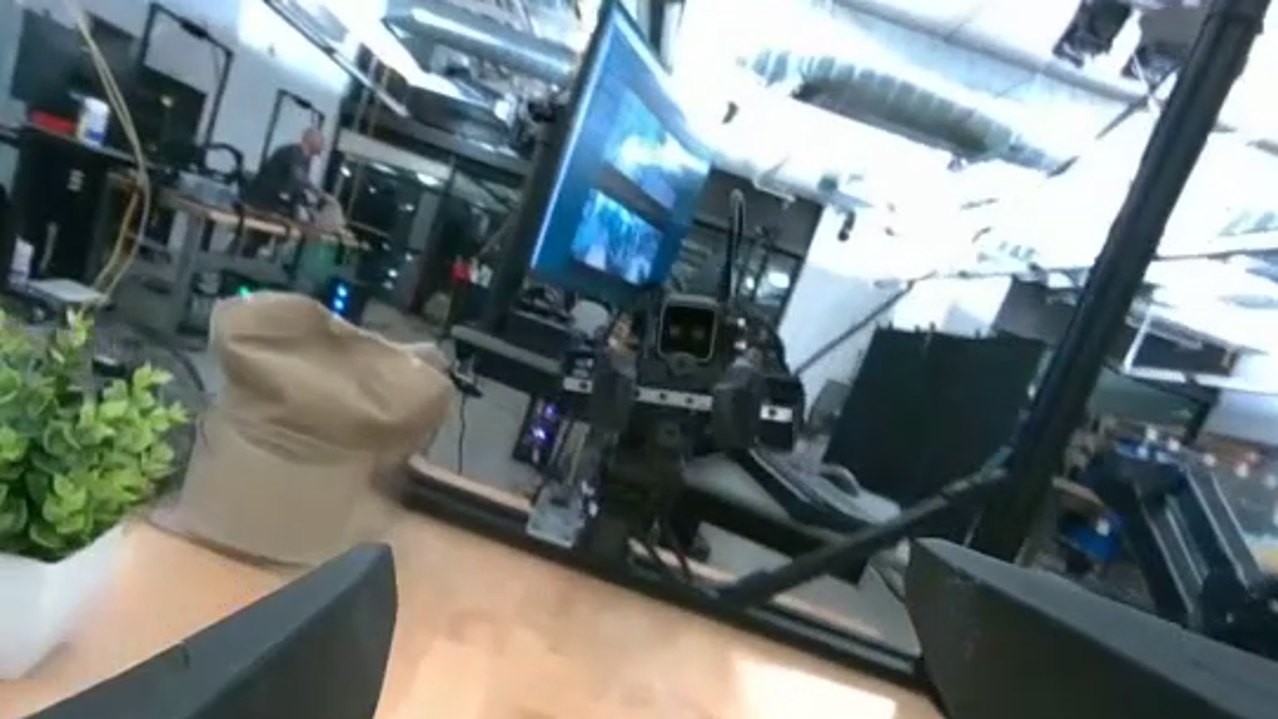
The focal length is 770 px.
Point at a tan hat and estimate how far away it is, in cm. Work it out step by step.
Location: (333, 401)
Edges: (253, 556), (346, 322)
Size in pixels = sqrt((346 - 253)**2 + (556 - 322)**2) = 252 px
Real size ~ 19.7 cm
Distance from the camera = focal length * real size / size in pixels = 770 * 19.7 / 252 = 60.2 cm
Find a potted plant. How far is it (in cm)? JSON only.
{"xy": [34, 458], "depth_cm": 32.7}
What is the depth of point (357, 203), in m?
5.297
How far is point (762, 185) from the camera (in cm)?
503.4
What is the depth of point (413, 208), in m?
5.312
